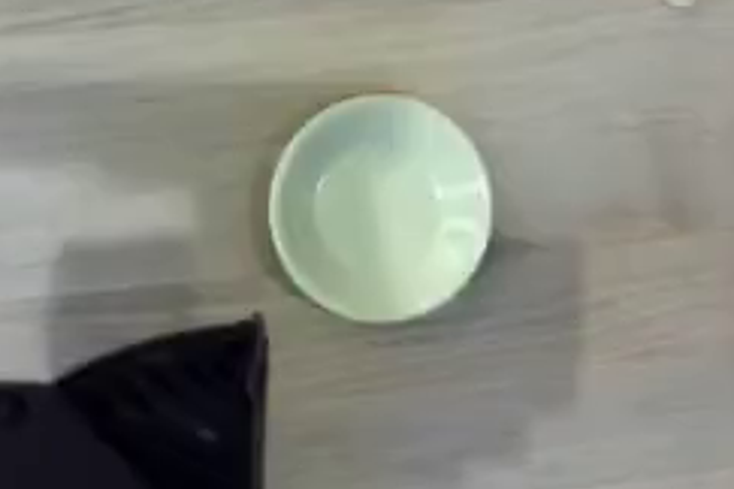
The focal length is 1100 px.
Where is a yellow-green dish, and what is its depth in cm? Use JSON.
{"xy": [379, 206], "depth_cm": 39.3}
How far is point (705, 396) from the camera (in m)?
0.417
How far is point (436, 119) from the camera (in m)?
0.387
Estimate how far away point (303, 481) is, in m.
0.399
